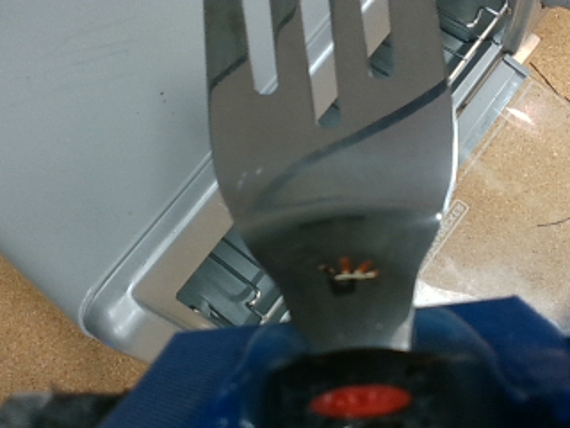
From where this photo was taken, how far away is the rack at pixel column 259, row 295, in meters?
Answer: Approximately 0.311 m
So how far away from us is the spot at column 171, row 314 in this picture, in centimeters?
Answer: Approximately 21.9 cm
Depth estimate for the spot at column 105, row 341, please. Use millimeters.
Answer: Approximately 199 mm
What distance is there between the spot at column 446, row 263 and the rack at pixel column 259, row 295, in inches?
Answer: Approximately 7.4 in
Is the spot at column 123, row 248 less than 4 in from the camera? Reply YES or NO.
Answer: NO
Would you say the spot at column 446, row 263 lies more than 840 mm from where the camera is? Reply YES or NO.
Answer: NO
